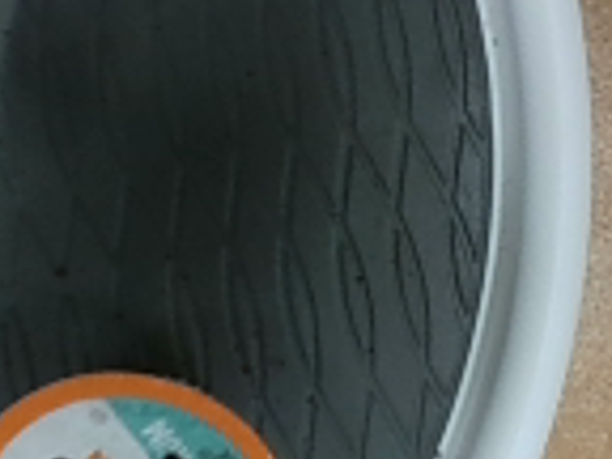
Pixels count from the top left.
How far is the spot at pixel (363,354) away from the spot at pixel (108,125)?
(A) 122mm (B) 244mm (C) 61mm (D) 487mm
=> C
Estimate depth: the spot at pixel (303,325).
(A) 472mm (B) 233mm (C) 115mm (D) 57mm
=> B
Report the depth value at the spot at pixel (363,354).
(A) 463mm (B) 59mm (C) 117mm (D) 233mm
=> D
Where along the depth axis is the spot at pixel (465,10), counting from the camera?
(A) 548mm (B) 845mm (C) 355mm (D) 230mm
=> D
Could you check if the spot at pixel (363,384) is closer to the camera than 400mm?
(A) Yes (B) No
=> A
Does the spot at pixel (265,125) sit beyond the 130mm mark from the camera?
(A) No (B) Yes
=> B
